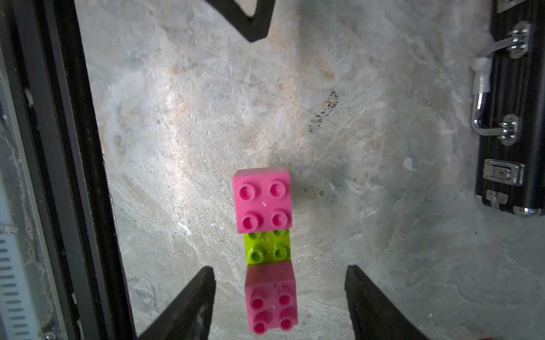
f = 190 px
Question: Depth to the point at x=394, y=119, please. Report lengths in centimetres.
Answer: Depth: 26.1 centimetres.

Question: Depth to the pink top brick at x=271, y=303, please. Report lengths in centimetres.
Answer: Depth: 11.6 centimetres.

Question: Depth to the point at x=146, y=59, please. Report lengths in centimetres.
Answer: Depth: 22.1 centimetres.

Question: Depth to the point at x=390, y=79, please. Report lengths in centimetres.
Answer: Depth: 25.3 centimetres.

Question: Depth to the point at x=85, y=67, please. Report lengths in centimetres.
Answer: Depth: 22.5 centimetres.

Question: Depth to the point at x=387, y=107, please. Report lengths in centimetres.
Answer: Depth: 25.8 centimetres.

